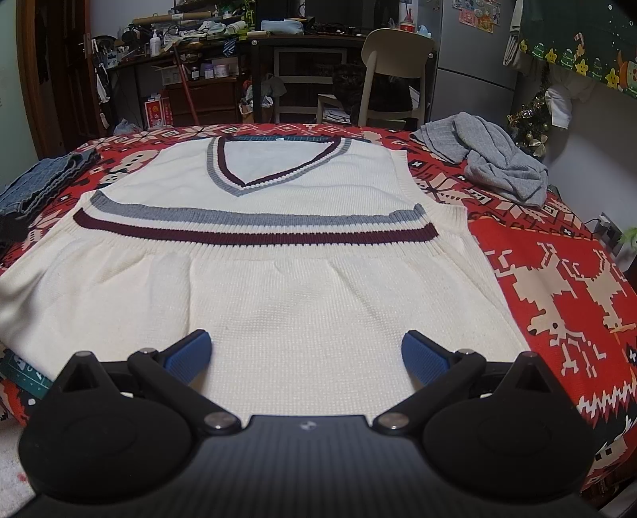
Input: Where along the depth axis is the crumpled grey garment near [489, 159], counting from the camera in centimetres?
Output: 36.6 cm
Input: Could you check if the spot at [221, 273] is closer to the camera than 30 cm? (Y/N)
Output: Y
Input: What's the distance to the cream V-neck knit vest near [278, 287] from the camera position in centimetres?
Output: 17.8 cm
Input: Tell me how far into the scene the red patterned blanket near [557, 255] sits, measured from the camera. Use centimetres.
Output: 22.5 cm
Input: Estimate the real-world distance between the crumpled grey garment near [489, 159] and the cream V-neck knit vest near [278, 287]. Use centimetres.
Output: 38.9 cm
Input: how far the red patterned blanket near [557, 255] from the spot at [126, 114]
Use centimetres.
Output: 265.0 cm
Input: Find which of the spot at [376, 323] and the spot at [126, 114] lies farther from the camera.
Output: the spot at [126, 114]
Input: Quick check: how far is the spot at [368, 315] from the spot at [101, 257] in centimetres?
Output: 20.6 cm
